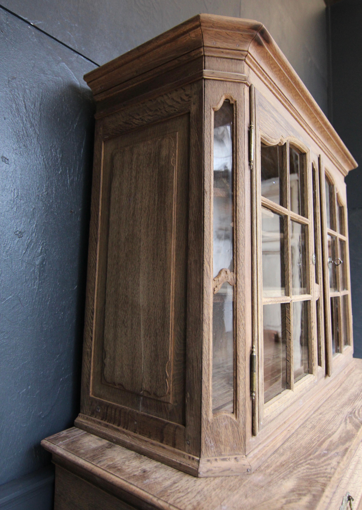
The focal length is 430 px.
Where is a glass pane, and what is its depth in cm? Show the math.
Location: (224, 188)
Edge pixels: (216, 275), (225, 101)
Apparent size = sqrt((225 - 216)**2 + (275 - 101)**2) = 174 px
Actual size ~ 38.5 cm
Distance = focal length * actual size / apparent size = 430 * 38.5 / 174 = 95.1 cm
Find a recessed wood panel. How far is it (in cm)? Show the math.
Location: (144, 272)
Edge pixels: (126, 428), (149, 127)
Apparent size = sqrt((149 - 126)**2 + (428 - 127)**2) = 302 px
Actual size ~ 70.6 cm
Distance = focal length * actual size / apparent size = 430 * 70.6 / 302 = 100.5 cm
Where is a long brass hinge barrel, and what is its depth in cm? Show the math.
Location: (252, 128)
Edge pixels: (252, 84), (252, 167)
Apparent size = 167 - 84 = 83 px
Actual size ~ 18.8 cm
Distance = focal length * actual size / apparent size = 430 * 18.8 / 83 = 97.4 cm
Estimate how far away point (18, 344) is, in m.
0.999
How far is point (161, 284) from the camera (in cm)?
96.6
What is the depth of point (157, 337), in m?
0.960
